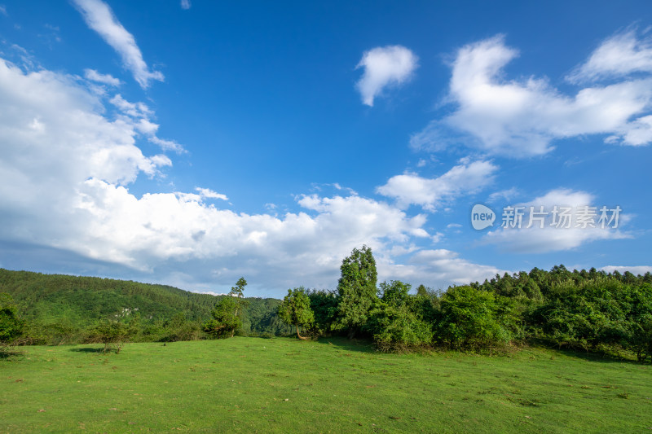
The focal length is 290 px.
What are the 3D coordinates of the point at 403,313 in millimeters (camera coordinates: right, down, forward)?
(8650, 10778, 32062)

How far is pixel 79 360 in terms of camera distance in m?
22.2

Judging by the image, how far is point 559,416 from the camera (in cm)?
1051

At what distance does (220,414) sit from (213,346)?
26554 mm

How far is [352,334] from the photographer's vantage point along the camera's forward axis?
148 feet

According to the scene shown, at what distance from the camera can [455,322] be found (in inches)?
1201

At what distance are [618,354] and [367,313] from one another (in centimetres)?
2749

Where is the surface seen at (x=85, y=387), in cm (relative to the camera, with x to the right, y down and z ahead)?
(-1190, 842, 1426)

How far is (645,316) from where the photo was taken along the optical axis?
29.3 m

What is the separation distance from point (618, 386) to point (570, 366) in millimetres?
9191

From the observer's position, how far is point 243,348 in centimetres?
3309

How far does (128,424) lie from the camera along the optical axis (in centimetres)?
905

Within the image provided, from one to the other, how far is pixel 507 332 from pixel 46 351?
43772mm

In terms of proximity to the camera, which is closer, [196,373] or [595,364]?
[196,373]

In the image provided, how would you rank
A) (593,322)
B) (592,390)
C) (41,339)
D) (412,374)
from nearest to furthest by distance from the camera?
1. (592,390)
2. (412,374)
3. (593,322)
4. (41,339)

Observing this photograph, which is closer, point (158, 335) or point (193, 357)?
point (193, 357)

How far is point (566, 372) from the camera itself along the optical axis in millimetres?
21578

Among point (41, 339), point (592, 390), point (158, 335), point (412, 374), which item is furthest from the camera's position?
point (158, 335)

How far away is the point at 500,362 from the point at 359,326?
21.2 meters

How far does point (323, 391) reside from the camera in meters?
14.3

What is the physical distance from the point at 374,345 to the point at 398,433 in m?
26.8

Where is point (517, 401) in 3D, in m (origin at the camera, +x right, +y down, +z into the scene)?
(8.52, 8.21, 12.80)

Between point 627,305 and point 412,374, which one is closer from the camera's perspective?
point 412,374
